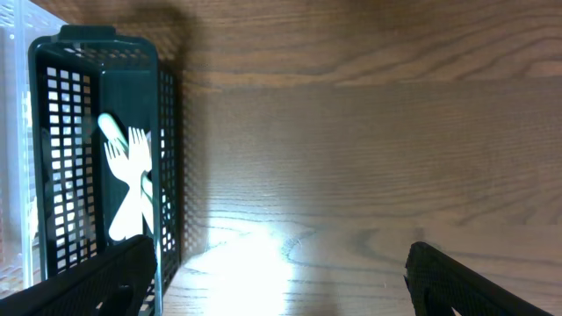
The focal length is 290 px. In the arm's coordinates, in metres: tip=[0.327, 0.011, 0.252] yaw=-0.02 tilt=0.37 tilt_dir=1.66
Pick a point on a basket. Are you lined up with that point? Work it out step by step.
Basket: pixel (98, 74)
Spot straight below the gripper: (288, 171)
Error right in the picture ~ -0.237 m
Error up in the picture ~ 0.119 m
Picture right, in the arm's axes = (cos(yaw), sin(yaw)) = (cos(-0.02), sin(-0.02)) = (1.000, -0.020)
Picture up, in the arm's axes = (-sin(yaw), cos(yaw)) = (0.020, 1.000)
Move = error right * picture right + error up * picture up = -0.237 * (1.000, -0.020) + 0.119 * (0.020, 1.000) = (-0.235, 0.124) m
New position = tip + move = (0.327, 0.011) + (-0.235, 0.124) = (0.092, 0.135) m
Length of the move = sqrt((-0.235)**2 + 0.124**2) = 0.266 m
Lined up (within 0.02 m)? 0.266 >= 0.02, so no
